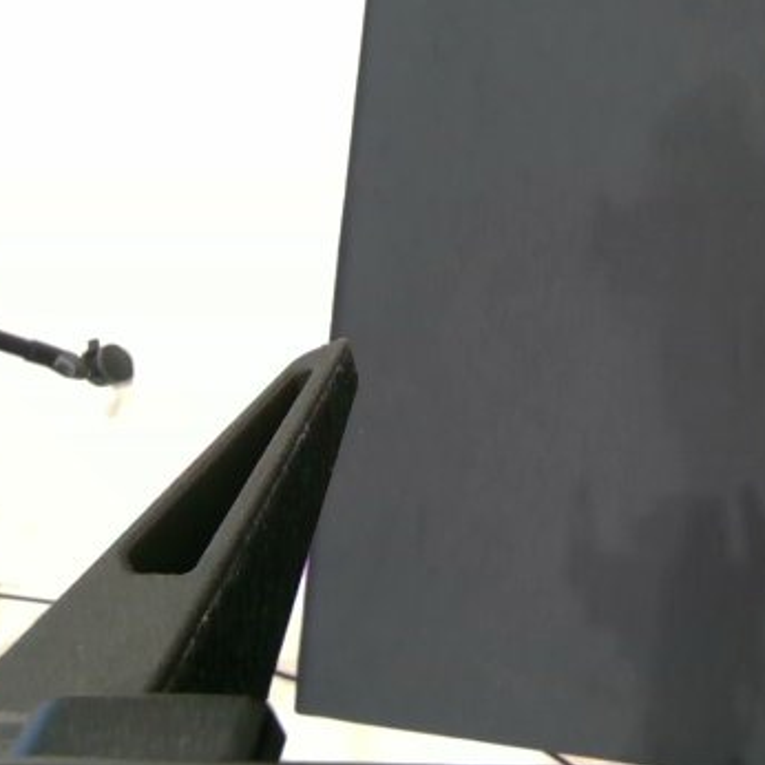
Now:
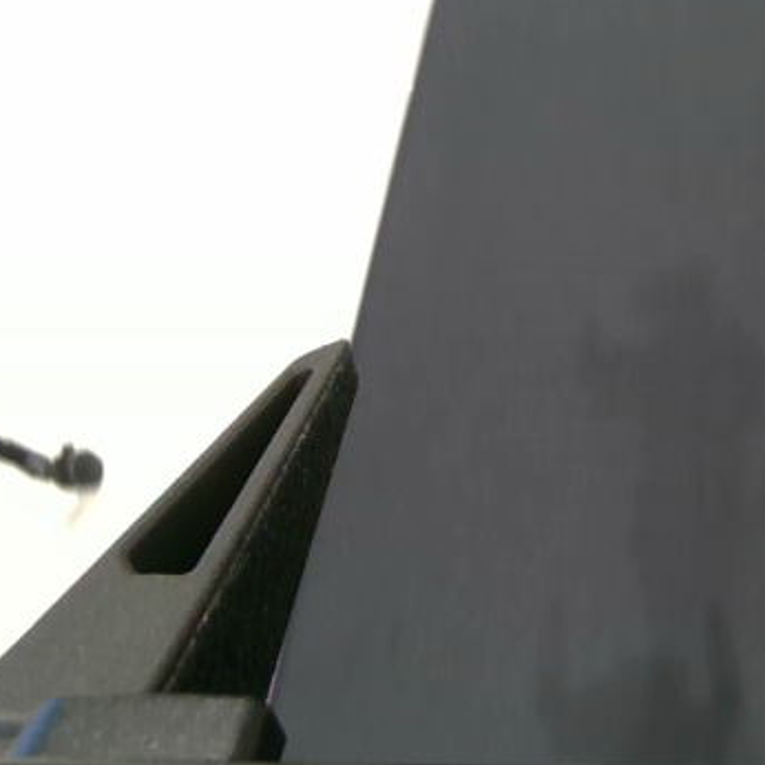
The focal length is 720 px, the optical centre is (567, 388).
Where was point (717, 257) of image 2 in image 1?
[746, 84]
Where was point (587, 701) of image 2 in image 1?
[621, 577]
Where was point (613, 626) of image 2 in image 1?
[645, 501]
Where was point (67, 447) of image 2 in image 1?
[93, 343]
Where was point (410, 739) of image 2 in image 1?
[445, 620]
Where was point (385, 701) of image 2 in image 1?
[418, 585]
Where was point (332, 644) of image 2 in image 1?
[359, 532]
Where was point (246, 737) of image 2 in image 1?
on the gripper
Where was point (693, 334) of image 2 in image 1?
[720, 179]
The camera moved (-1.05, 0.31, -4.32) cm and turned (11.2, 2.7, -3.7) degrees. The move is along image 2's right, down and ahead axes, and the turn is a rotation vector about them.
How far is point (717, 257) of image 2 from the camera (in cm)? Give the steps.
Same point in image 1: (746, 84)
Lens distortion: small
Without the rotation = (746, 84) rotated by (-11.2, -2.7, 3.7) degrees = (715, 251)
Shift in y = 251 − 257 = -6 px, too small to triangulate
Estimated depth ≈ 56.1 cm
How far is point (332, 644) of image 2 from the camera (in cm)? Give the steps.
Same point in image 1: (359, 532)
Lens distortion: small
Without the rotation = (359, 532) rotated by (-11.2, -2.7, 3.7) degrees = (293, 674)
Shift in x = 293 − 332 = -39 px
Pixels from centre = 293 − 567 = -274 px
Depth = (focal length × move right − pixels from centre × move ahead) ÷ shift = (720 × (-1.05) − (-274) × (-4.32)) ÷ (-39) = (-756 − 1183.68) ÷ (-39) = -1939.68 ÷ (-39) = 49.7 cm
